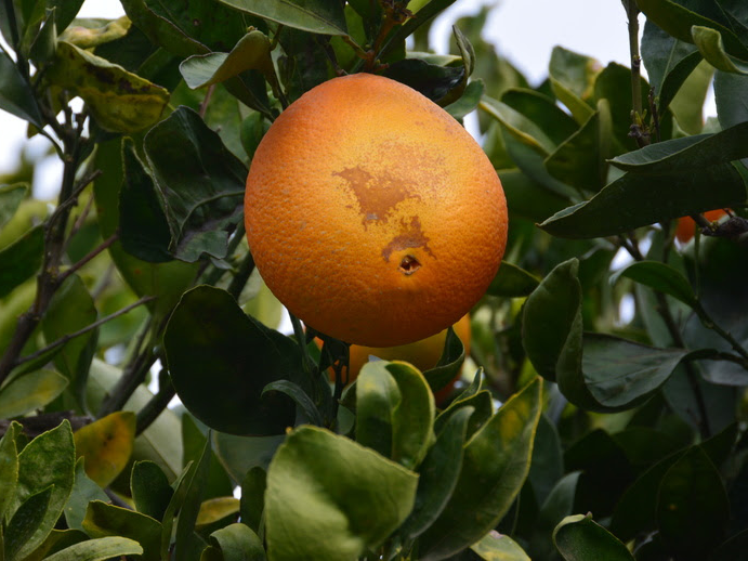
The thin twig @ (82, 330) measures 0.2 cm across.
The leaf with brown spot @ (106, 446) measures 2.4 cm across.
The real-world distance between the thin twig @ (82, 330) and the leaf with brown spot @ (106, 446) is approximately 5.1 cm.
The thin twig @ (82, 330) appears at a camera distance of 50.0 cm.
The scene depth at the leaf with brown spot @ (106, 446) is 46.7 cm.
